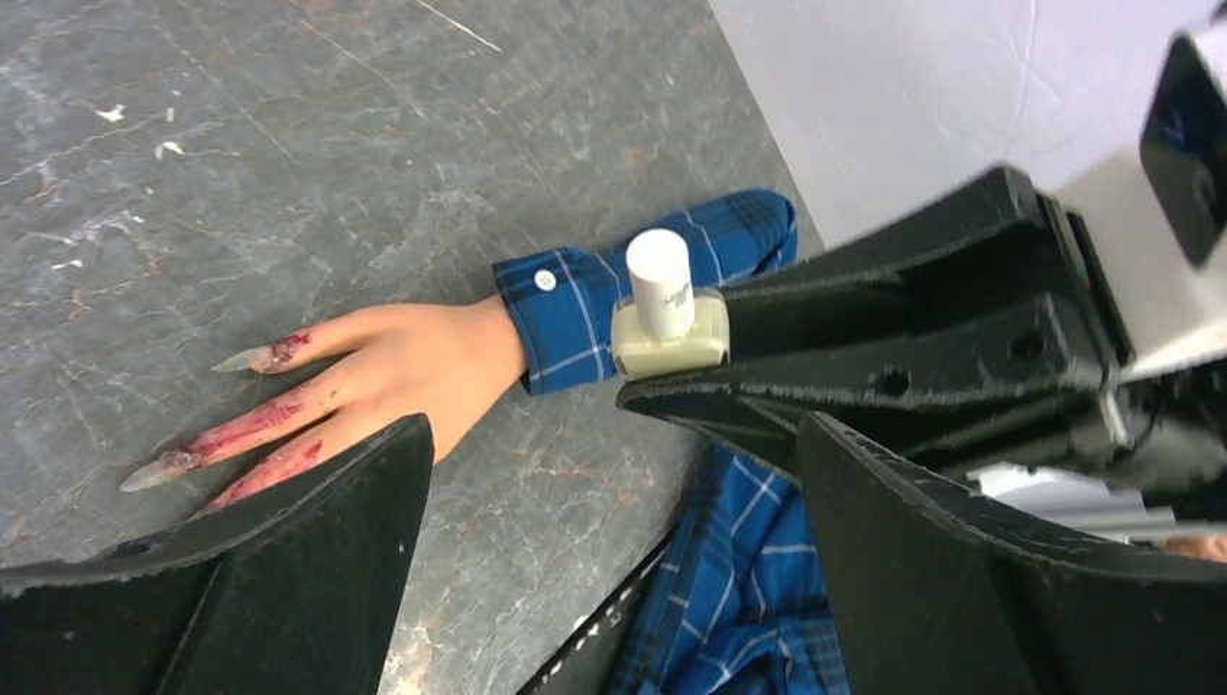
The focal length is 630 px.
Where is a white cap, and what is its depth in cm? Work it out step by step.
Location: (657, 254)
Edge pixels: (632, 287), (691, 280)
Apparent span = sqrt((691 - 632)**2 + (287 - 280)**2) = 59 px
Actual span ~ 1.5 cm
Distance = focal length * actual span / apparent span = 630 * 1.5 / 59 = 16.0 cm
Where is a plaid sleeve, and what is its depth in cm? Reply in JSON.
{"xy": [565, 285], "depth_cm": 37.2}
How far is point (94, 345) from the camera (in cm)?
26.0
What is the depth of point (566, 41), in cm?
51.7
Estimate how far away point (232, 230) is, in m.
0.31
